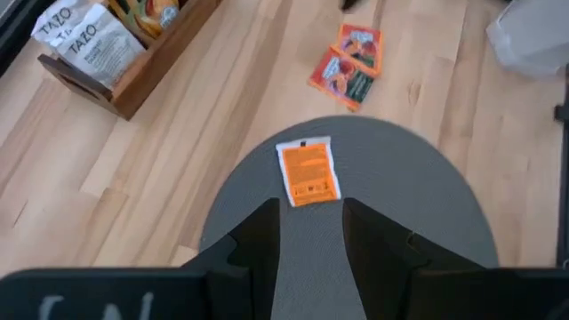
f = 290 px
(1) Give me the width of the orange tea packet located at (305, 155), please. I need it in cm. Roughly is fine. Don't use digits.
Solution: Six centimetres
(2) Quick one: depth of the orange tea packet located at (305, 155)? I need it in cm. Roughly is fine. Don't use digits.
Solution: Thirty-five centimetres
